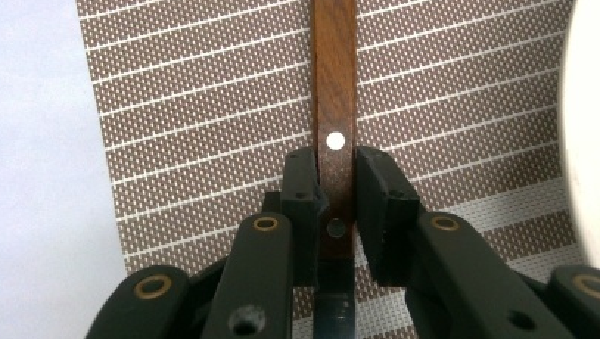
Measured from the camera, the knife located at [333, 83] is 9.5 centimetres away.
Measured from the camera, pixel [269, 221] is 7.3 centimetres away.
Measured from the camera, pixel [409, 105] is 11.5 centimetres away.
Measured from the camera, pixel [230, 232] is 11.1 centimetres away.
Measured from the camera, pixel [43, 280] is 11.1 centimetres away.
